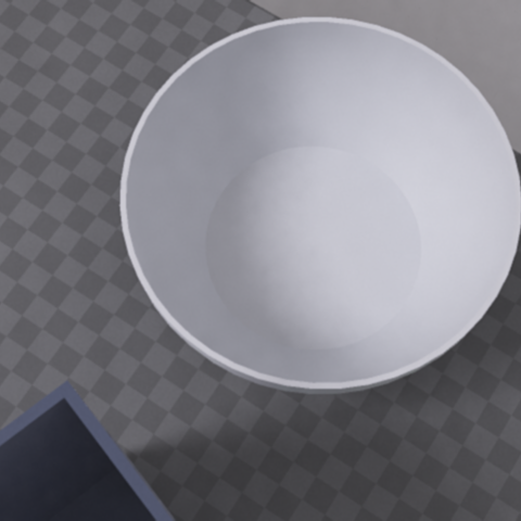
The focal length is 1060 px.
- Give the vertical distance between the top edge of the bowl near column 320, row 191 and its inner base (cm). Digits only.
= 5
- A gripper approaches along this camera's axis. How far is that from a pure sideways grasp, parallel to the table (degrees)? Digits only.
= 71
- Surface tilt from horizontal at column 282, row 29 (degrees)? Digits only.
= 86
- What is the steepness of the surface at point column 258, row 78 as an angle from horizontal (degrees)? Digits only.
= 67
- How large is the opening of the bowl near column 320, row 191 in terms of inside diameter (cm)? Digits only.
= 12
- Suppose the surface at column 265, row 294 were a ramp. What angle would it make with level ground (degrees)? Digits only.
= 0
